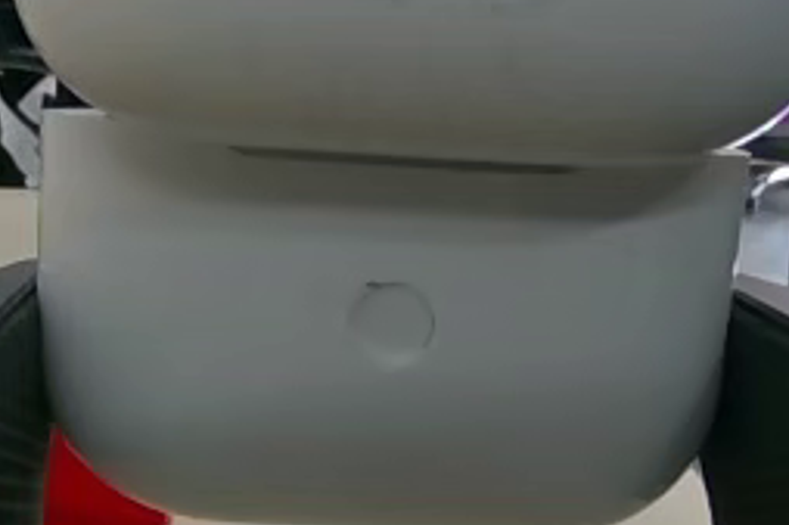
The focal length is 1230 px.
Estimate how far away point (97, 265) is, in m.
0.087
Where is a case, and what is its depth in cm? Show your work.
Location: (436, 194)
Edges: (44, 308), (723, 354)
Apparent size = √((723 − 44)² + (354 − 308)²) = 681 px
True size ≈ 4.9 cm
Distance from the camera = focal length × true size / apparent size = 1230 × 4.9 / 681 = 8.9 cm
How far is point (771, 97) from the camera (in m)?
0.077
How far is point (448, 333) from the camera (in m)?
0.085
